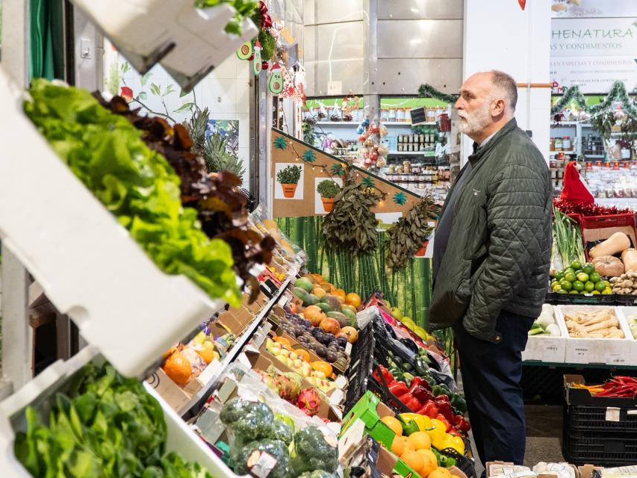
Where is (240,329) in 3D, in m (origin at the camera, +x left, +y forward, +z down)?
(0.38, 3.49, 0.44)

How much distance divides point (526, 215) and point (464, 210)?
34 cm

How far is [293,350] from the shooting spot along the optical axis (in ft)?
12.9

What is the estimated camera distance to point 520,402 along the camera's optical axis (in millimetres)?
3899

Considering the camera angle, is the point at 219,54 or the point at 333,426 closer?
the point at 219,54

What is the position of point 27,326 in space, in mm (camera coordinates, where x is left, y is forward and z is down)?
(514, 1276, 154)

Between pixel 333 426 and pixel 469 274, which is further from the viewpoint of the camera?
pixel 469 274

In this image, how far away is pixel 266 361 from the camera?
3.38m

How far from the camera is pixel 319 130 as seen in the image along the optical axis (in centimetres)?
1230

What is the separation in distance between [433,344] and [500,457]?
5.75ft

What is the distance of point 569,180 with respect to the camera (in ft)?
23.1

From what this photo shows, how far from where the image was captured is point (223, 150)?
16.3ft

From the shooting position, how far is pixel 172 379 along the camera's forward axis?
7.98ft

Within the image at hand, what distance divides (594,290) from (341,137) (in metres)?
7.01

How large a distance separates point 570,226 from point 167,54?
5965 mm

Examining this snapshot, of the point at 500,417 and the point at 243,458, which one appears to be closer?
the point at 243,458

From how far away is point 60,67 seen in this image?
5.67ft

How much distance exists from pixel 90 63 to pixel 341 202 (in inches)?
169

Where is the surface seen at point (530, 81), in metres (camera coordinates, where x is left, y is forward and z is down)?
(-2.95, 10.06, -2.18)

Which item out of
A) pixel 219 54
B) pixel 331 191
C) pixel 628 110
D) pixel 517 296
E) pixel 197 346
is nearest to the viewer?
pixel 219 54

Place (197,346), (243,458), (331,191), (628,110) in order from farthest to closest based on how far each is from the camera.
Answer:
(628,110), (331,191), (197,346), (243,458)

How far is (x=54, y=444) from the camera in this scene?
3.65 feet

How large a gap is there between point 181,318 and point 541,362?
4510mm
